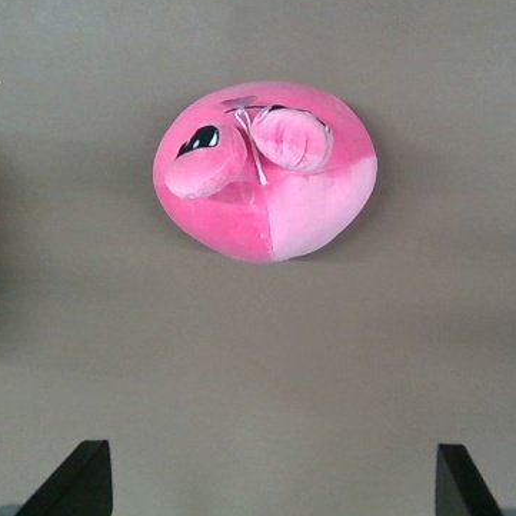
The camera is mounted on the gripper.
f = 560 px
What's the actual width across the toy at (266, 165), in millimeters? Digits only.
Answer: 163
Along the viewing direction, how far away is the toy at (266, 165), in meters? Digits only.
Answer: 0.394
